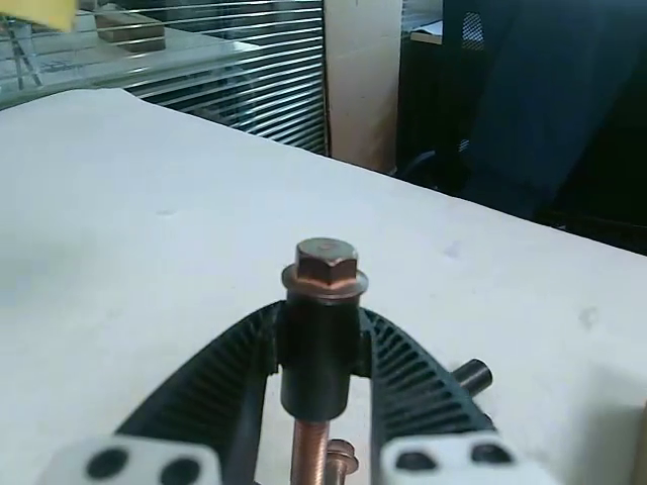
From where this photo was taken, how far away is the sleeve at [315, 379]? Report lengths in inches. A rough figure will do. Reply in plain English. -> The depth of the sleeve at [315, 379] is 5 in.
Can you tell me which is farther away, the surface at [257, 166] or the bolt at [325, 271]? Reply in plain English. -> Out of the surface at [257, 166] and the bolt at [325, 271], the one further from the camera is the surface at [257, 166].
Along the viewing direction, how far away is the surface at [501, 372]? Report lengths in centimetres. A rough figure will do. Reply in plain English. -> Looking through the camera, the surface at [501, 372] is about 29 cm away.
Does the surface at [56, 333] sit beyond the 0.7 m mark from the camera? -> No
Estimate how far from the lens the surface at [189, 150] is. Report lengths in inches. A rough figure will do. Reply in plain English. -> The camera sees the surface at [189, 150] at a depth of 22 in.
